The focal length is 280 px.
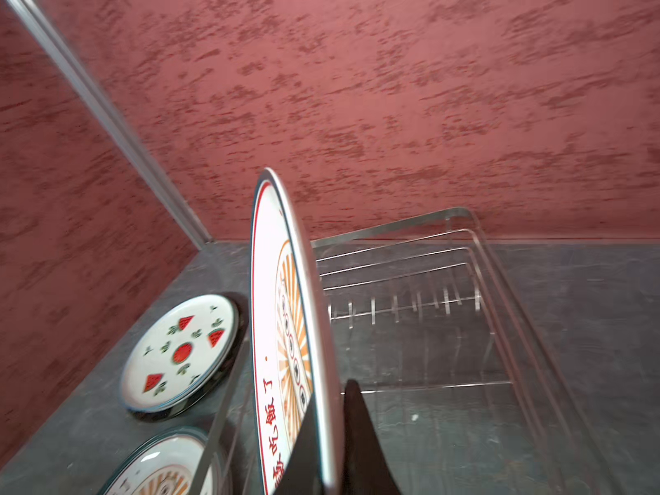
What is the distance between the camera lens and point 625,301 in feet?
1.102

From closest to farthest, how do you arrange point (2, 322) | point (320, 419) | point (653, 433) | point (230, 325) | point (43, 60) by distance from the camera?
point (320, 419) → point (653, 433) → point (230, 325) → point (2, 322) → point (43, 60)

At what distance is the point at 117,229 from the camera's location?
68.2cm

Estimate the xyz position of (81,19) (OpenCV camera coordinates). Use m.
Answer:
(-0.468, -0.404, 0.516)

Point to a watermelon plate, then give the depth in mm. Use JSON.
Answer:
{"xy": [180, 351], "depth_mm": 500}

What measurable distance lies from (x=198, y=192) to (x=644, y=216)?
2.837 feet

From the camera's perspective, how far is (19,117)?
534 millimetres

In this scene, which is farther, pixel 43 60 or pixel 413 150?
pixel 43 60

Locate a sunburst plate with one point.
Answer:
[279,321]

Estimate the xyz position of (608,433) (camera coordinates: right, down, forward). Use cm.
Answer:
(26.2, 16.4, 26.4)

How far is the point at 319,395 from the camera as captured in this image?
0.209ft

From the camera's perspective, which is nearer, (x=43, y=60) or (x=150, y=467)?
(x=150, y=467)

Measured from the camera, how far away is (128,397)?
17.76 inches

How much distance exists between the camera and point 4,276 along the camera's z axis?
0.524 metres

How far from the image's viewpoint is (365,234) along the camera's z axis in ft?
1.402

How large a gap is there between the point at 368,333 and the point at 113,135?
730mm

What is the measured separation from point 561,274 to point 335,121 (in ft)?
1.294

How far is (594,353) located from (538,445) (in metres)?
0.120

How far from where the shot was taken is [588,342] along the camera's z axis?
320 mm
